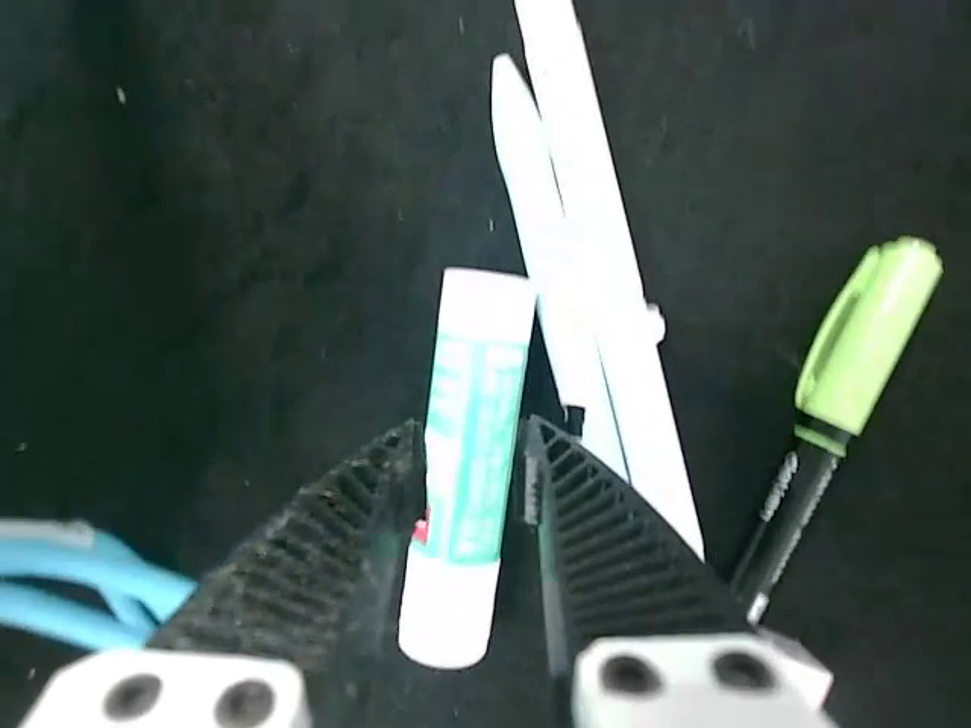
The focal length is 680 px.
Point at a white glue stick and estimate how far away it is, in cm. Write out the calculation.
Pixel: (477, 396)
Endpoints: (440, 668), (491, 272)
Apparent span = sqrt((491 - 440)^2 + (668 - 272)^2) = 399 px
Physical span: about 7.8 cm
Depth = focal length * physical span / apparent span = 680 * 7.8 / 399 = 13.3 cm
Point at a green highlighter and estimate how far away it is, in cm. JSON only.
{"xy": [864, 342], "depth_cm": 14.7}
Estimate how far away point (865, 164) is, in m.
0.15
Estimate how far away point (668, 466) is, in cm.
15.1
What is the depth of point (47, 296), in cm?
16.1
